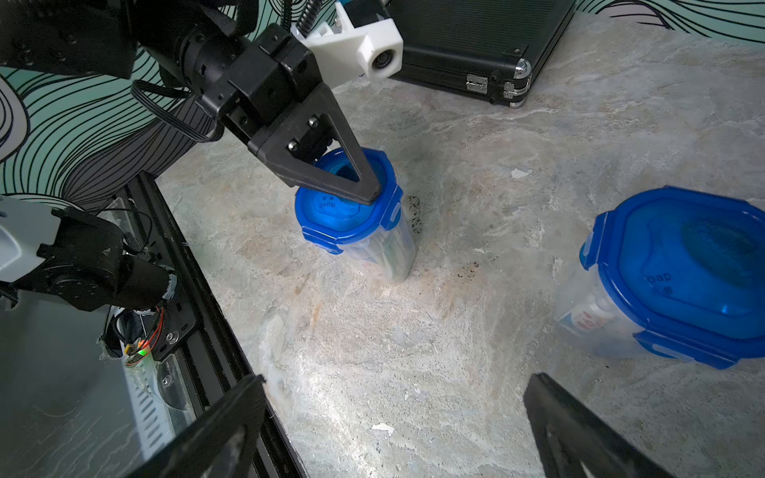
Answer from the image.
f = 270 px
Up/down to aim the jaws at the blue clip lid at pixel (675, 247) (camera frame): up
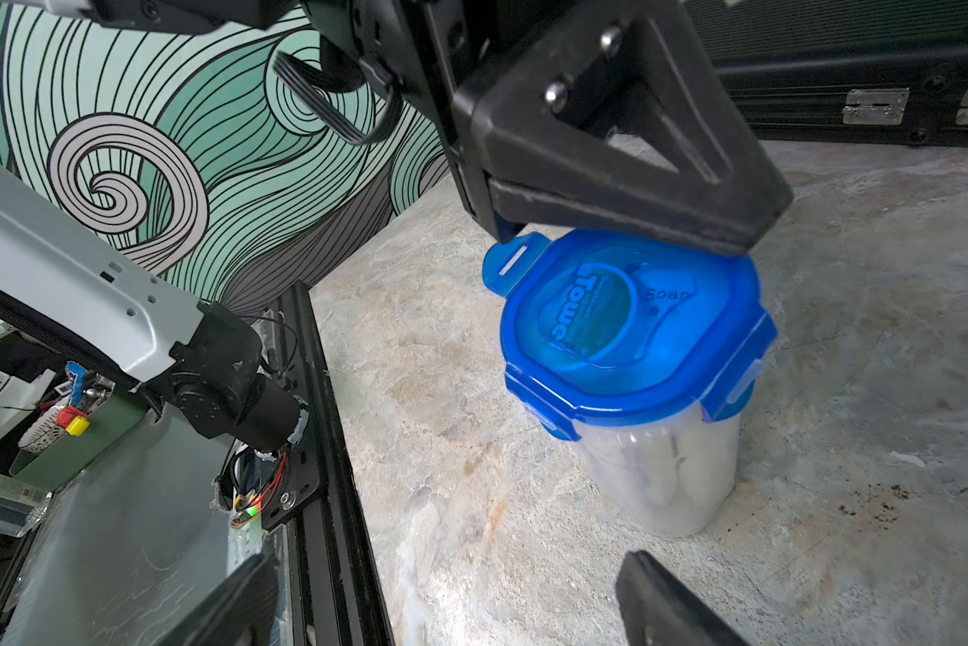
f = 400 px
Up/down to aim the jaws at the blue lid at pixel (638, 329) (camera frame): up
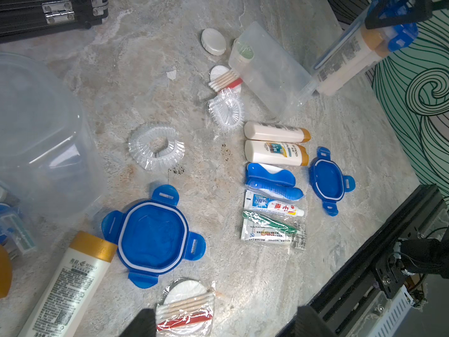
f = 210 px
Up/down to aim the jaws at the container at pixel (5, 115) (camera frame): up
